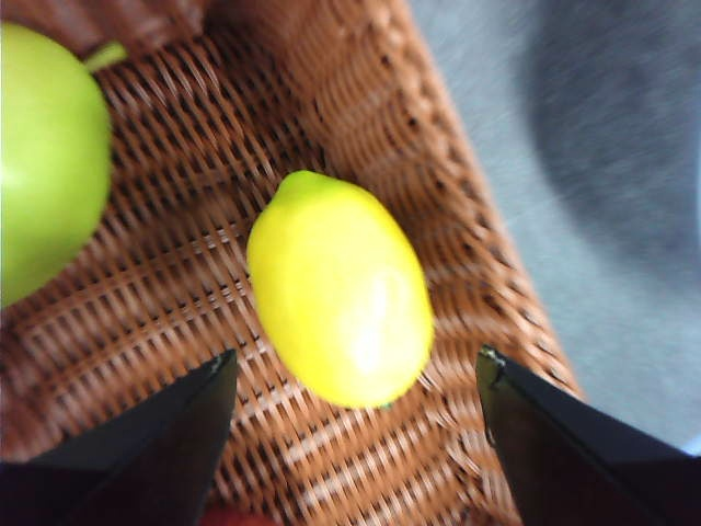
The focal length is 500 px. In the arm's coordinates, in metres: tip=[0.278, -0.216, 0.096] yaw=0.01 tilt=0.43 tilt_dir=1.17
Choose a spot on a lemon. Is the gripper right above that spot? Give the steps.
Lemon: pixel (341, 290)
Where the gripper would land: (349, 355)
Gap right in the picture ≈ -0.003 m
Gap up in the picture ≈ 0.019 m
Picture right, in the arm's axes = (cos(yaw), sin(yaw)) = (cos(0.01), sin(0.01)) = (1.000, 0.010)
Picture up, in the arm's axes = (-sin(yaw), cos(yaw)) = (-0.010, 1.000)
Move = gap right × picture right + gap up × picture up = -0.003 × (1.000, 0.010) + 0.019 × (-0.010, 1.000) = (-0.003, 0.019) m
Goal = tip + move = (0.278, -0.216) + (-0.003, 0.019) = (0.275, -0.197) m
Length of the move = √((-0.003)² + 0.019²) = 0.019 m
Lined up (within 0.02 m)? 0.019 < 0.02, so yes
